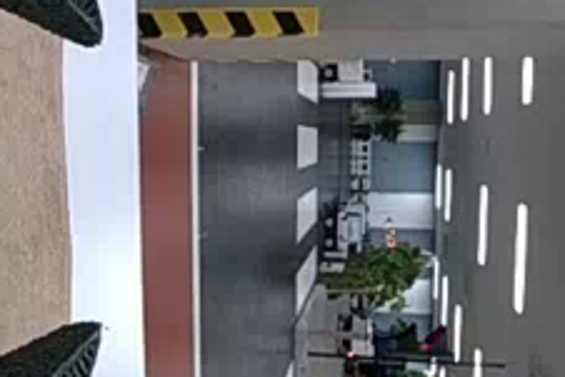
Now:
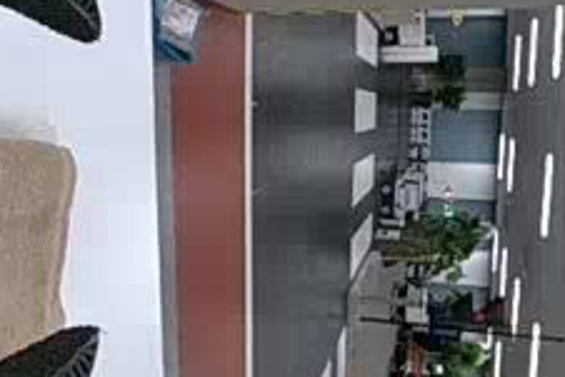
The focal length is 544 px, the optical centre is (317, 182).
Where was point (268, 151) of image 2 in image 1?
[216, 190]
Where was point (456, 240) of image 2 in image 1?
[399, 271]
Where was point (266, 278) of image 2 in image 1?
[213, 320]
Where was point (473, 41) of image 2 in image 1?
[409, 75]
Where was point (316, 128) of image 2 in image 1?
[260, 166]
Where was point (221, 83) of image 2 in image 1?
[168, 129]
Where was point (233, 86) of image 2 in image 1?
[180, 131]
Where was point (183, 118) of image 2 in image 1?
hidden
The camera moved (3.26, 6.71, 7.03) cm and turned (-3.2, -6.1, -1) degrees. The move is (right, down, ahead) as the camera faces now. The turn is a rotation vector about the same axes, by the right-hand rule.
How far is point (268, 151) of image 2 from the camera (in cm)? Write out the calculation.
Same point in image 1: (216, 190)
Lens distortion: small
Corrected for the turn = (216, 190) rotated by (3.2, 6.1, 1) degrees = (275, 158)
Parallax in x = 275 - 268 = 7 px, too small to triangulate
Depth ≈ 364.9 cm
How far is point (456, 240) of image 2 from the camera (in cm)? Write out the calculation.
Same point in image 1: (399, 271)
Lens distortion: small
Corrected for the turn = (399, 271) rotated by (3.2, 6.1, 1) degrees = (457, 244)
Parallax in y = 244 - 240 = 4 px, too small to triangulate
Depth ≈ 914.2 cm
